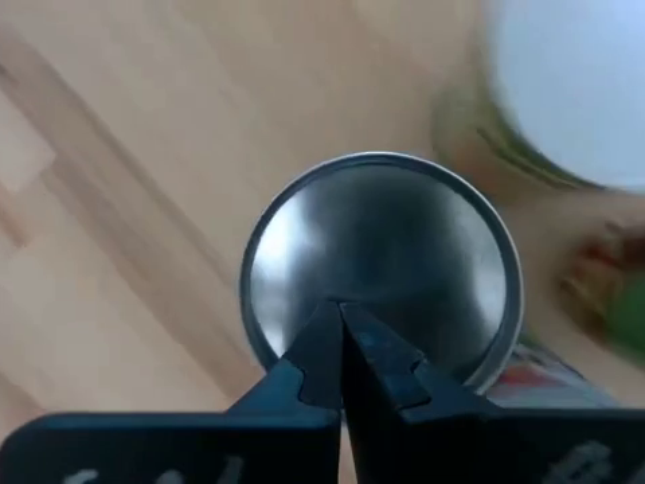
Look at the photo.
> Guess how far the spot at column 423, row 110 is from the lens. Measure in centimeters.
19.6 cm
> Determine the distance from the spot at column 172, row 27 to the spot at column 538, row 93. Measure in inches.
7.0 in
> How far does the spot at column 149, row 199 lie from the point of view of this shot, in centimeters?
26.3 cm
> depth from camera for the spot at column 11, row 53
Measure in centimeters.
26.8 cm
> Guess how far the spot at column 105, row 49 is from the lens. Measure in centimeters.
21.3 cm
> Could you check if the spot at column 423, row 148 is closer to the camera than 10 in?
yes
